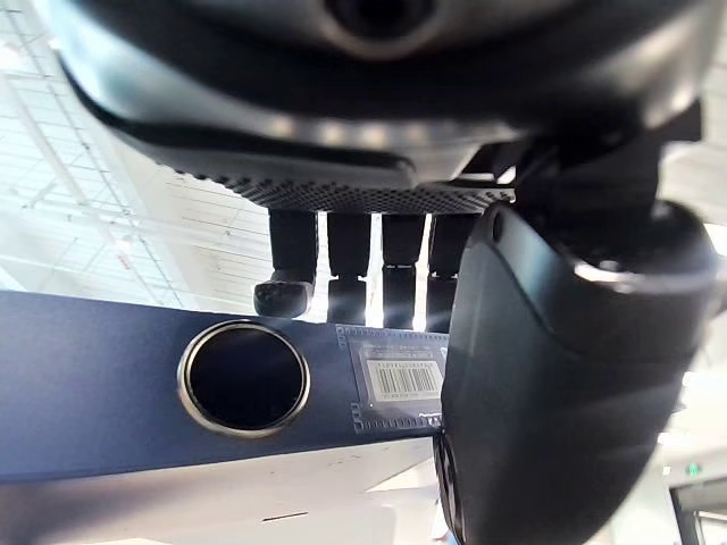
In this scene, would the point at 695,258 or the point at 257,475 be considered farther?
the point at 257,475

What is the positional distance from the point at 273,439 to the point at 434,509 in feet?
0.207

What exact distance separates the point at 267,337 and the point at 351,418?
3.1 cm

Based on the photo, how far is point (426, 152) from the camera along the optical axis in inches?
1.87

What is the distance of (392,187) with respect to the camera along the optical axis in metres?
0.065

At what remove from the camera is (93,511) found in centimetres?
6.6

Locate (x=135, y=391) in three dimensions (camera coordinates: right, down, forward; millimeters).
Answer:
(-57, 24, 80)

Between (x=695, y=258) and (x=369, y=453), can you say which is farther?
(x=369, y=453)

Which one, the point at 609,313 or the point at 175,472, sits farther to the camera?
the point at 175,472

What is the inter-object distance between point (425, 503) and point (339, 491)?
31 mm

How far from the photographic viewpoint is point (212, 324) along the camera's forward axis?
0.083m

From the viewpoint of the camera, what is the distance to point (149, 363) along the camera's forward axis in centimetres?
8.4

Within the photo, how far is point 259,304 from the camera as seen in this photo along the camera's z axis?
121 millimetres

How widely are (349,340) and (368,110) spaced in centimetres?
7.4

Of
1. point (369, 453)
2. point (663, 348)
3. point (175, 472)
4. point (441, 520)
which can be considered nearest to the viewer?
point (663, 348)

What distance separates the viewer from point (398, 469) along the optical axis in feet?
0.334

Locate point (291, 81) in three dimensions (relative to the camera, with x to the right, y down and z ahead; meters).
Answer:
(-0.011, -0.027, 0.043)

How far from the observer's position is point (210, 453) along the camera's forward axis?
78 millimetres

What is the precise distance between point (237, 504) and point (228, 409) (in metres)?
0.026

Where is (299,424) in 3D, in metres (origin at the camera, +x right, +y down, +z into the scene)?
(-0.021, 0.036, 0.090)

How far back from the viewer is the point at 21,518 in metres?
0.060

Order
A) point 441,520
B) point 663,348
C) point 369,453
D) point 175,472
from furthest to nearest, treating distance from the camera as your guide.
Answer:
point 441,520 > point 369,453 > point 175,472 > point 663,348
